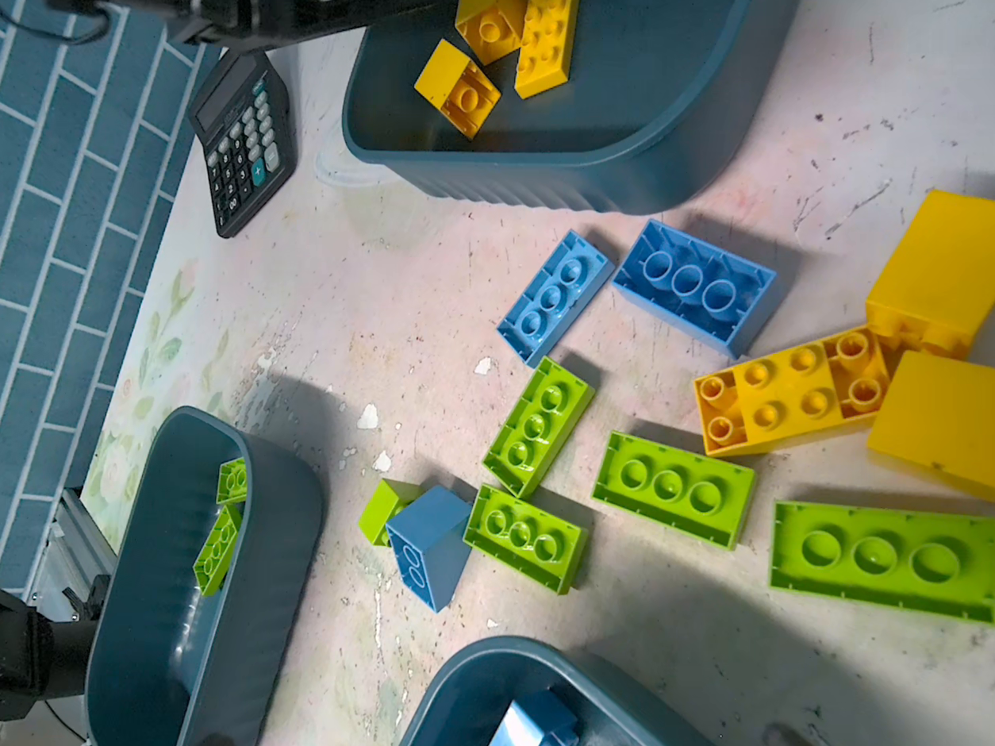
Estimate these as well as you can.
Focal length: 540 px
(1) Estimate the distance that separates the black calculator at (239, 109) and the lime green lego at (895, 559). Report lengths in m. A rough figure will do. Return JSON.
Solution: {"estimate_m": 0.63}
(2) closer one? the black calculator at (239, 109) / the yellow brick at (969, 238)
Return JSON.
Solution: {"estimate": "yellow brick"}
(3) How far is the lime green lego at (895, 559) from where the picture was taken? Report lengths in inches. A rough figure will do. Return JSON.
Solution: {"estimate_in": 7}
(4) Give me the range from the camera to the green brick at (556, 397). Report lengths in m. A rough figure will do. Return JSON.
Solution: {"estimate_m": 0.27}
